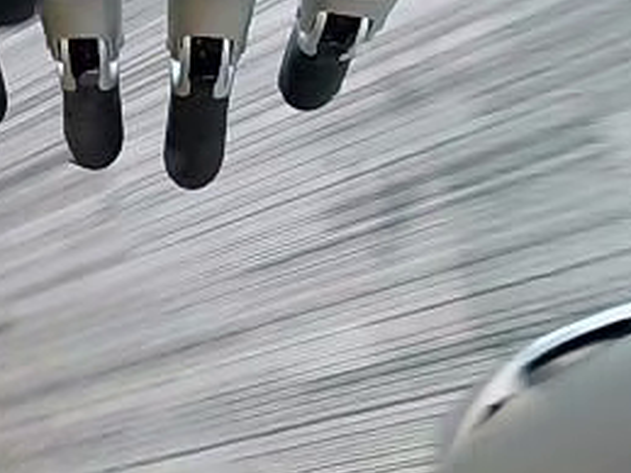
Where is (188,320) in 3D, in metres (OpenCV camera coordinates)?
(-0.103, 0.070, 0.602)

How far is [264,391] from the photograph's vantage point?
1.914 ft

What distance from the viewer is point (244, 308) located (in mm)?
591

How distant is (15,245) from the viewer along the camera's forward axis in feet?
2.133

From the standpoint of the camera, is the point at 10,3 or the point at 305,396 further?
the point at 305,396

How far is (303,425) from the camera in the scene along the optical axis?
57.5cm

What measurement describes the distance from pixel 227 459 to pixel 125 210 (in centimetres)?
22.1

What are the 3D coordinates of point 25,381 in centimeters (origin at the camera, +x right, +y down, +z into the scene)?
(-26.1, 13.5, 63.9)

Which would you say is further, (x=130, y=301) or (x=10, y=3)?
(x=130, y=301)

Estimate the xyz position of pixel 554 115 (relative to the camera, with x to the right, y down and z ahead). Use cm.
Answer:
(15.5, -8.1, 54.0)

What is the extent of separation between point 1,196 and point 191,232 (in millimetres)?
204

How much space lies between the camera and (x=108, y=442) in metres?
0.615

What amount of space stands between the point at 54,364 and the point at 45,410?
0.141 feet

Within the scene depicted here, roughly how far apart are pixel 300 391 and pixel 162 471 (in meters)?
0.138

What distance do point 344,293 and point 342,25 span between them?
0.441 metres

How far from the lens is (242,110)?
0.600 m

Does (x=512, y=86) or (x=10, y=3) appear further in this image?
(x=512, y=86)

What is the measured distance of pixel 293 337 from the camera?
0.580m

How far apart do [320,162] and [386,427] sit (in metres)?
0.200

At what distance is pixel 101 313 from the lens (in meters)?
0.623

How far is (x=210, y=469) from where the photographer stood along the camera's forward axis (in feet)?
1.943
